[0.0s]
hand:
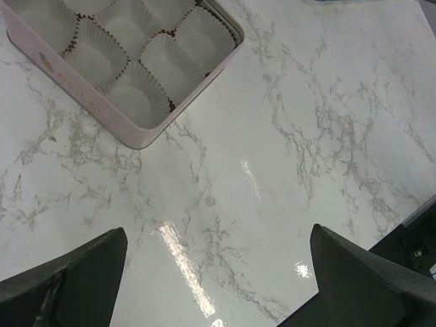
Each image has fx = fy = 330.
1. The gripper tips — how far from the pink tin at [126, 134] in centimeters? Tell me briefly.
Roughly 21.4 cm.
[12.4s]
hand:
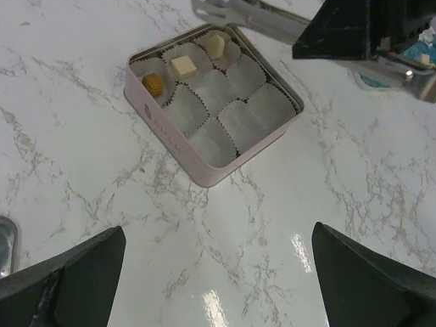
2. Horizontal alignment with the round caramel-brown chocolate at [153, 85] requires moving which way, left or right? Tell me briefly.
Left, I think.
